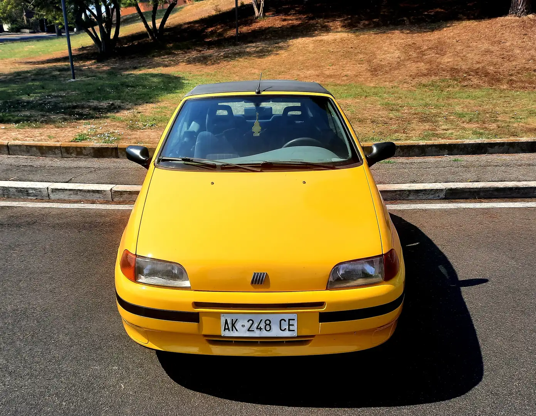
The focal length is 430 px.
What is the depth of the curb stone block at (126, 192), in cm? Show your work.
Opposite edges: (111, 192), (138, 193)
Actual size ≈ 36.7 cm
Apparent size = √((138 − 111)² + (193 − 192)²) = 27 px
Depth = focal length × actual size ÷ apparent size = 430 × 36.7 ÷ 27 = 584.5 cm
